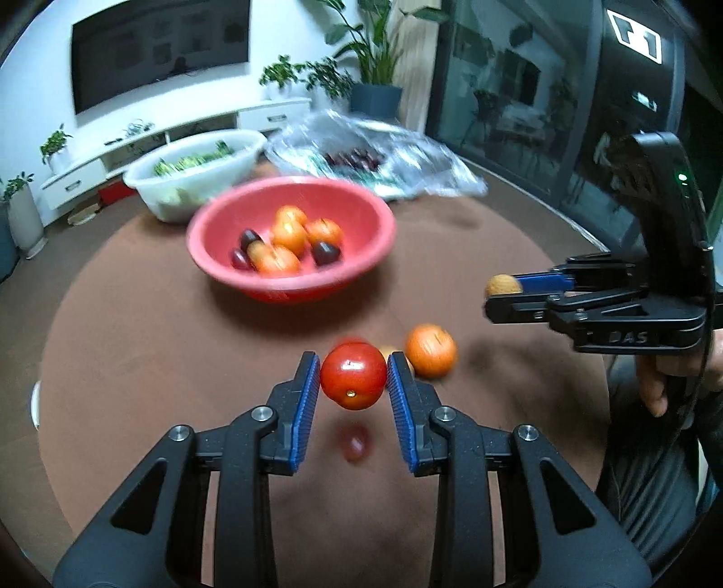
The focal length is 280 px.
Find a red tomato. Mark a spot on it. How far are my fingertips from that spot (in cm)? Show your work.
Where the fingertips would meet: pixel (352, 363), depth ≈ 13.1 cm
Red tomato: pixel (354, 381), depth ≈ 11.1 cm
Ahead = object depth − fingertip depth = 11.1 − 13.1 = -2.0 cm
Right of the fingertips ≈ 0.1 cm
Down from the fingertips ≈ 0.3 cm
Straight-line distance = √(ahead² + right² + down²) = √((-2.0)² + 0.1² + 0.3²) = 2.0 cm
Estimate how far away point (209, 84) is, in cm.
140.4
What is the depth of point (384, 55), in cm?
156.1
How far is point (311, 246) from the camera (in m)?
0.29
